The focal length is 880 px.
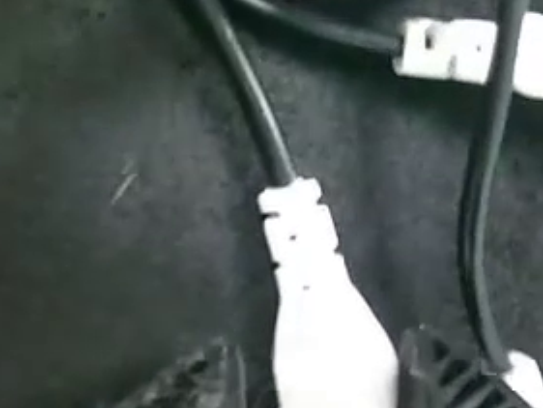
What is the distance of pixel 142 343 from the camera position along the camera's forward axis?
0.436ft

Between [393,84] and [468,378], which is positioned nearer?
[468,378]

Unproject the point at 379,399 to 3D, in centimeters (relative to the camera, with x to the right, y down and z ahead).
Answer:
(1.6, 2.9, 12.9)

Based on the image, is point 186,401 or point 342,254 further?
point 342,254

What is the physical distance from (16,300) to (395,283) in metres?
0.058

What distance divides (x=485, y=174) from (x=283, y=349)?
1.63 inches

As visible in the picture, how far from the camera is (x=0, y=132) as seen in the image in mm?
125

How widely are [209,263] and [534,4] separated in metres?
0.066

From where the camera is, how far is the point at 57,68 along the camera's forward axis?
0.125 meters

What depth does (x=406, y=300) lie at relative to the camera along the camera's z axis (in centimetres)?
14.1

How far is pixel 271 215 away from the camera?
0.434 feet

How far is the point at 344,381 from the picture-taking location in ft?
0.419

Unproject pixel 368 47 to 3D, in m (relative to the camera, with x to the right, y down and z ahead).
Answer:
(0.014, -0.023, 0.132)

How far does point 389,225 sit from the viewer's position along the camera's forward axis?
0.456ft

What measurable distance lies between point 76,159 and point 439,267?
6.0 cm

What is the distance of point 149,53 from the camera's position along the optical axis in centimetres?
12.8

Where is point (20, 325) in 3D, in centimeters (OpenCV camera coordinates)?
(-3.6, 1.8, 12.9)

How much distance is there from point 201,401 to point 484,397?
3.7cm

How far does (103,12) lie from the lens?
0.412ft
